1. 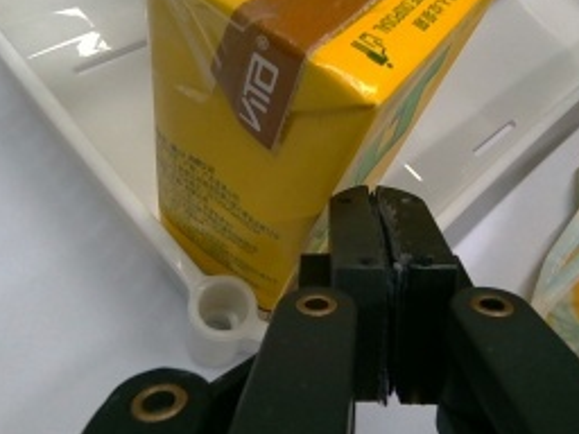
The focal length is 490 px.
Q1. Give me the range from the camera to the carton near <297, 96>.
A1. The camera is 7.8 centimetres from the carton near <297, 96>.

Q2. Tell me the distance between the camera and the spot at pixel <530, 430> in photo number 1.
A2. Its depth is about 4.8 centimetres.

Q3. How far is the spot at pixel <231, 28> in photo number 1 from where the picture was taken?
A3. About 7.7 centimetres.

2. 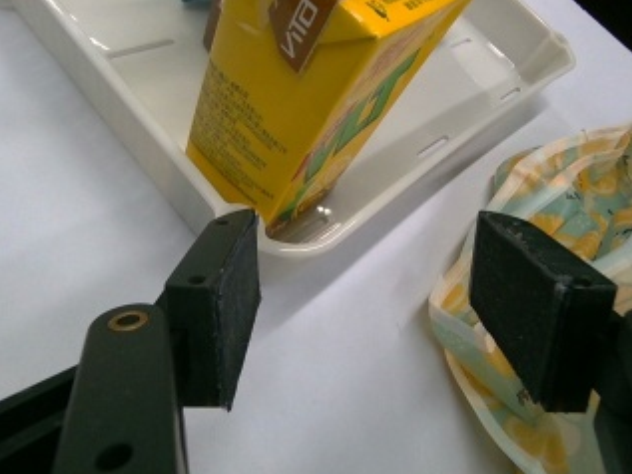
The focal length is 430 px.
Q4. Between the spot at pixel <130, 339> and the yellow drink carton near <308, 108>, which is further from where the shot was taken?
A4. the yellow drink carton near <308, 108>

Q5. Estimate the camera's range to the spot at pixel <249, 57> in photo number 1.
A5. Roughly 7.8 centimetres from the viewpoint.

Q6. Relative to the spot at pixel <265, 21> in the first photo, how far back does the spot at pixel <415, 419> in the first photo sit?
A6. Approximately 8.4 centimetres.

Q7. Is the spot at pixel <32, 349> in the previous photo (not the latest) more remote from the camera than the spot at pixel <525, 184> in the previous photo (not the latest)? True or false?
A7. false

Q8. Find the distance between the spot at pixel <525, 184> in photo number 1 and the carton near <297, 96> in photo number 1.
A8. Just about 17.2 centimetres.

